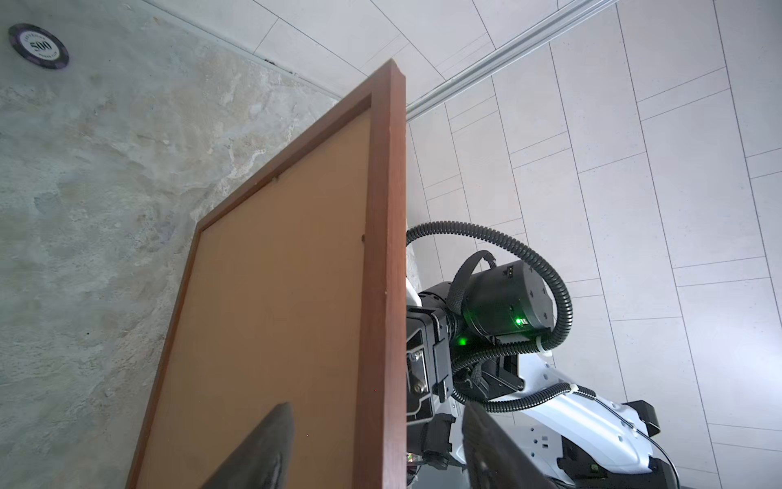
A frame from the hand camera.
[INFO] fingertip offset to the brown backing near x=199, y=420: left 14 cm, down 12 cm, forward 8 cm
